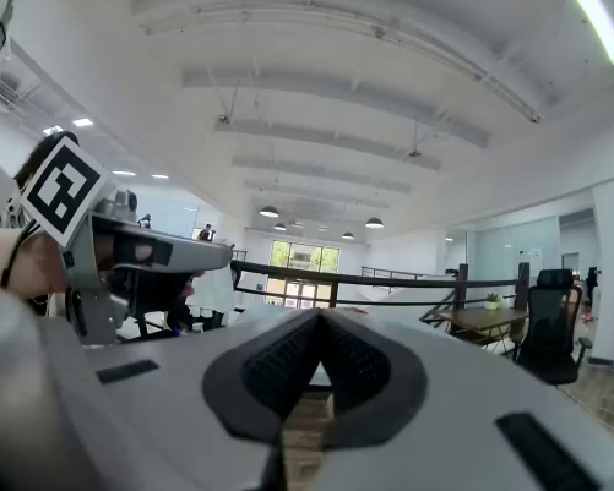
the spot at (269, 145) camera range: 4.26 metres
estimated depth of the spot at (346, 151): 4.09 metres
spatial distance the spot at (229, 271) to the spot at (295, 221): 6.24 metres
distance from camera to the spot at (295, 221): 7.38 metres
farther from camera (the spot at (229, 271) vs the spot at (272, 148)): The spot at (272, 148)
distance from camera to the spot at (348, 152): 4.10 metres
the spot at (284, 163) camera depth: 5.09 metres
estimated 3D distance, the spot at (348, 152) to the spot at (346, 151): 0.07 metres
